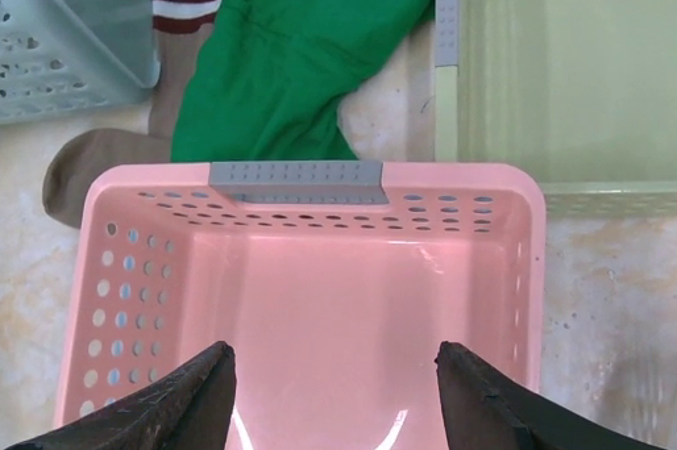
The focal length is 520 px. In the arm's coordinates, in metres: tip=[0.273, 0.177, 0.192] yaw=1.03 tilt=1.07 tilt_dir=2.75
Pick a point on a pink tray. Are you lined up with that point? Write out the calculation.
Pink tray: pixel (335, 300)
Where the gripper would land if it went straight down: (407, 364)
Gap right in the image ≈ -0.040 m
Gap up in the image ≈ 0.036 m
Image right, in the arm's axes = (cos(yaw), sin(yaw)) = (cos(1.03), sin(1.03)) = (0.515, 0.857)
Image up, in the arm's axes = (-sin(yaw), cos(yaw)) = (-0.857, 0.515)
Move = gap right × image right + gap up × image up = -0.040 × (0.515, 0.857) + 0.036 × (-0.857, 0.515) = (-0.051, -0.016) m
New position = tip + move = (0.273, 0.177) + (-0.051, -0.016) = (0.222, 0.161) m
Distance to move = √((-0.051)² + (-0.016)²) = 0.053 m
Lined up (within 0.02 m)? 0.053 ≥ 0.02, so no
